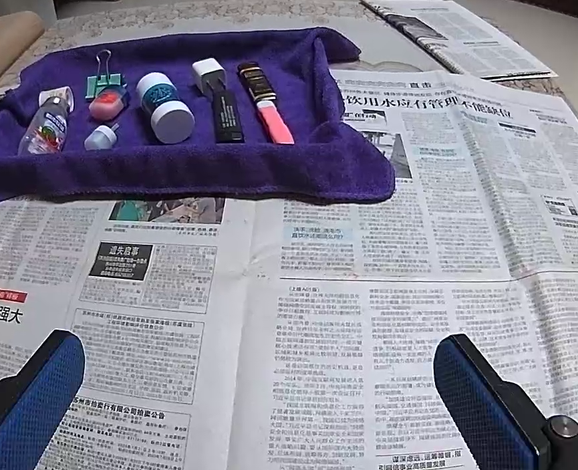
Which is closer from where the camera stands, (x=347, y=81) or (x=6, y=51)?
(x=347, y=81)

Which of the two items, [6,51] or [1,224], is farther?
[6,51]

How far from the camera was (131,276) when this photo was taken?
0.865 ft

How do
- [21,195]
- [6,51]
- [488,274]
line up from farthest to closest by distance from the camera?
[6,51] → [21,195] → [488,274]

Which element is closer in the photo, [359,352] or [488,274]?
[359,352]

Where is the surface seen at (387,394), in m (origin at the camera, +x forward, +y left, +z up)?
(0.218, -0.057, -0.091)

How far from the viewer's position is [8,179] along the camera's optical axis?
294mm

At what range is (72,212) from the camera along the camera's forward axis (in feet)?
0.973

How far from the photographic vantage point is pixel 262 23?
0.518 metres

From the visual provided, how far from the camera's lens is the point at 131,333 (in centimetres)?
23.7

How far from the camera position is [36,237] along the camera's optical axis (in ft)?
0.920

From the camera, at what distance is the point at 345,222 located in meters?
0.296

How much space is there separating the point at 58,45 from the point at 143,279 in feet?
1.551

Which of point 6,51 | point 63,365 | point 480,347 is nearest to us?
point 63,365

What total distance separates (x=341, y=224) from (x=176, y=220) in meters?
0.120

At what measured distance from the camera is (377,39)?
1.613ft

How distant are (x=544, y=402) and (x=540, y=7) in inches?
105.96

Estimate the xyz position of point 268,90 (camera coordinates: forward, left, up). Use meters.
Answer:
(0.377, 0.018, 0.138)

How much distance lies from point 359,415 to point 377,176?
17.9 centimetres

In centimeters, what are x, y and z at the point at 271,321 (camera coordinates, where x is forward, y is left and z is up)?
(24.6, 1.0, -5.3)

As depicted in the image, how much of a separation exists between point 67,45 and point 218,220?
44.2 cm

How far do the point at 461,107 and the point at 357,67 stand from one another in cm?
13.1

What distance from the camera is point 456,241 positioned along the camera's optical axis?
0.286 meters
